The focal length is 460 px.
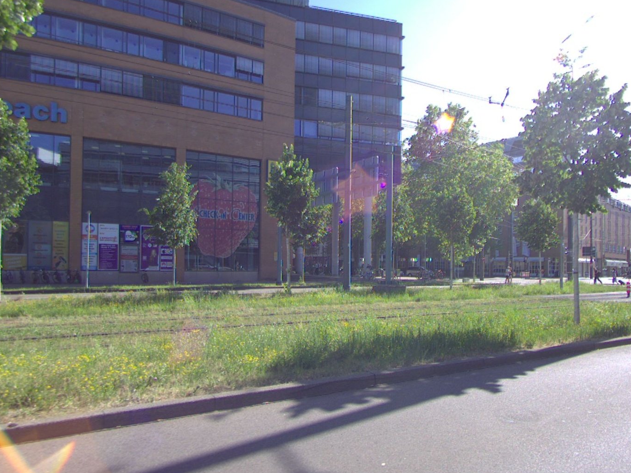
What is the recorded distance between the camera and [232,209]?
39331 mm

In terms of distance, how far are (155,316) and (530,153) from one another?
1006 centimetres

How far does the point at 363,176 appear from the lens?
2690cm

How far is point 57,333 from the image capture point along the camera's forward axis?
9.13 metres

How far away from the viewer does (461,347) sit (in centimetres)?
707

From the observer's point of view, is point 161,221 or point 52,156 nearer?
point 161,221

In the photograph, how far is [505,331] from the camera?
26.5 ft

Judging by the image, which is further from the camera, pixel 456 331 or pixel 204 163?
pixel 204 163

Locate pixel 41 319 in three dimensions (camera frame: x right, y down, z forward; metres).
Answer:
(-6.84, 1.99, 11.01)

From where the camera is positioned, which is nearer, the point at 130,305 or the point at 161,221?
the point at 130,305

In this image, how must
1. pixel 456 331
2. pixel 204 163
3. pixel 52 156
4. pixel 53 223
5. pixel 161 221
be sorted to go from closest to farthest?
pixel 456 331
pixel 161 221
pixel 53 223
pixel 52 156
pixel 204 163

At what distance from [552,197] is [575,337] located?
3892 mm

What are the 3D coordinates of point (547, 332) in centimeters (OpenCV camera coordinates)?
(419, 168, 841)

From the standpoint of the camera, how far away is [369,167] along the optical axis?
2642 cm

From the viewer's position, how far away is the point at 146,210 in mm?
29282

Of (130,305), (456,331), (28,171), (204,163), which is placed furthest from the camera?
(204,163)

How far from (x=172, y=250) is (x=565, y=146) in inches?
950

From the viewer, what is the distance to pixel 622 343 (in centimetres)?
846

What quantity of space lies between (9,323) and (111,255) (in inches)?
991

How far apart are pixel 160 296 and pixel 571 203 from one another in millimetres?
12450

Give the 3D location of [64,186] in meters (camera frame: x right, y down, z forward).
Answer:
(-18.41, -3.48, 32.82)

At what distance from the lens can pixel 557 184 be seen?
34.2 feet

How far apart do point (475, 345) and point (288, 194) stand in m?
13.6
